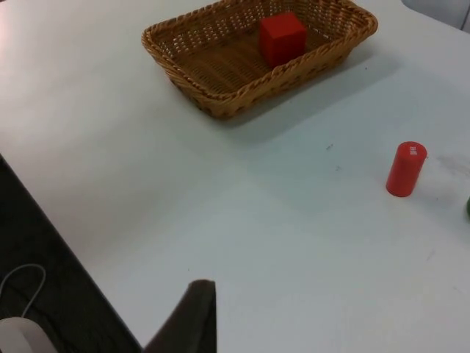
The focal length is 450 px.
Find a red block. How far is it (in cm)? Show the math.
Pixel: (283, 33)
Edges: (259, 45), (305, 30)
Size in pixels = sqrt((305 - 259)^2 + (45 - 30)^2) = 48 px
True size ≈ 7.0 cm
Distance = focal length * true size / size in pixels = 450 * 7.0 / 48 = 65.6 cm
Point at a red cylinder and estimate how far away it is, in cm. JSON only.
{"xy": [412, 154], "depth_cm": 45.6}
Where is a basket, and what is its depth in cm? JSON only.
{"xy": [206, 51], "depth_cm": 66.9}
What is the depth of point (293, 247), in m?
0.459
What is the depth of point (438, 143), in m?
0.551
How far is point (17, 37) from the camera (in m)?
0.742
